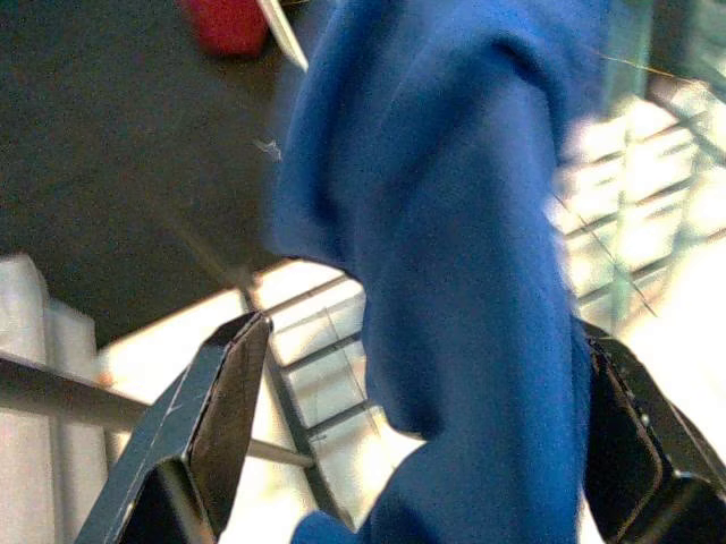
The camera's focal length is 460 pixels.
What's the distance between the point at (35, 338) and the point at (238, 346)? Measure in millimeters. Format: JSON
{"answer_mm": 640}

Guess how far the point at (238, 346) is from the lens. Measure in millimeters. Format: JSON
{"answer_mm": 92}

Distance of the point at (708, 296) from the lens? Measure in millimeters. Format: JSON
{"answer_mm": 800}

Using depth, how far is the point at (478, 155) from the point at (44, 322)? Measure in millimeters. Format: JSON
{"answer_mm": 736}

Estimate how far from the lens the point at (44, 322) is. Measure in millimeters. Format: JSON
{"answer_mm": 638}

